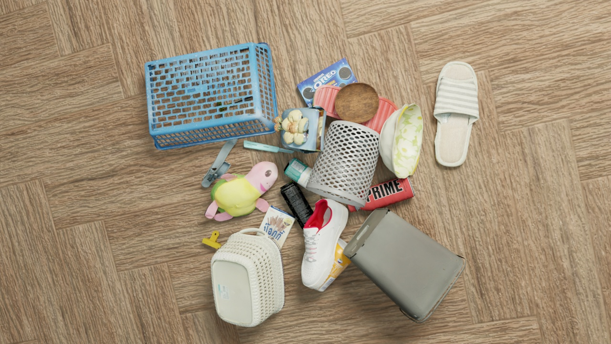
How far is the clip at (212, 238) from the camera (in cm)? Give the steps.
Opposite edges: (202, 242), (219, 242)
True size parallel to the image plane ~ 5.0 cm
Size in pixels = 219 - 202 = 17 px
Focal length ~ 440 px
Distance = focal length * true size / size in pixels = 440 * 5.0 / 17 = 129.4 cm
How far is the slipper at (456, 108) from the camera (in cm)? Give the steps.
Opposite edges: (454, 61), (458, 166)
True size parallel to the image plane ~ 27.1 cm
Size in pixels = sqrt((458 - 454)**2 + (166 - 61)**2) = 105 px
Distance = focal length * true size / size in pixels = 440 * 27.1 / 105 = 113.6 cm
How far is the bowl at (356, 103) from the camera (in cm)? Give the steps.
Opposite edges: (334, 102), (379, 102)
True size parallel to the image plane ~ 11.4 cm
Size in pixels = 379 - 334 = 45 px
Distance = focal length * true size / size in pixels = 440 * 11.4 / 45 = 111.5 cm
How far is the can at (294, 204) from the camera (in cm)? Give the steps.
Opposite edges: (281, 186), (304, 226)
True size parallel to the image plane ~ 12.6 cm
Size in pixels = sqrt((304 - 281)**2 + (226 - 186)**2) = 46 px
Distance = focal length * true size / size in pixels = 440 * 12.6 / 46 = 120.5 cm
